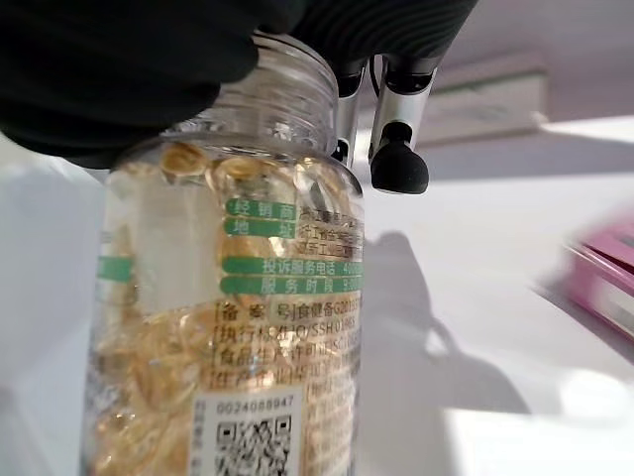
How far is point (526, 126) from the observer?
0.708 ft

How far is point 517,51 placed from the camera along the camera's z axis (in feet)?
0.84

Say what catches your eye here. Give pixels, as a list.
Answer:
- bottle (228, 326)
